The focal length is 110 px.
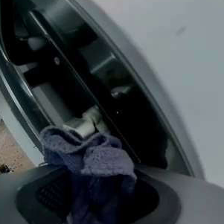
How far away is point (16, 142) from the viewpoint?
2.578 m

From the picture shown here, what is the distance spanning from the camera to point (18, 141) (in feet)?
6.031

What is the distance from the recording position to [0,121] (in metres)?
2.386

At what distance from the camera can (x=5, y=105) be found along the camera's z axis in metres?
1.792

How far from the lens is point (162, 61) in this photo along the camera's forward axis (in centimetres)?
7.0

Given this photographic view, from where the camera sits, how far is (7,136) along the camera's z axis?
2442 millimetres

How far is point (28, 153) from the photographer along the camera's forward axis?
1.898m

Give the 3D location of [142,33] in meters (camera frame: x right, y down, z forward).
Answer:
(0.022, -0.053, 0.065)

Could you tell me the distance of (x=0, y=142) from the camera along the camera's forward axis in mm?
2303

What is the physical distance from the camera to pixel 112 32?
0.269 ft

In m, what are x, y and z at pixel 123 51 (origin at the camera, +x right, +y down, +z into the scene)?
(0.009, -0.044, 0.075)
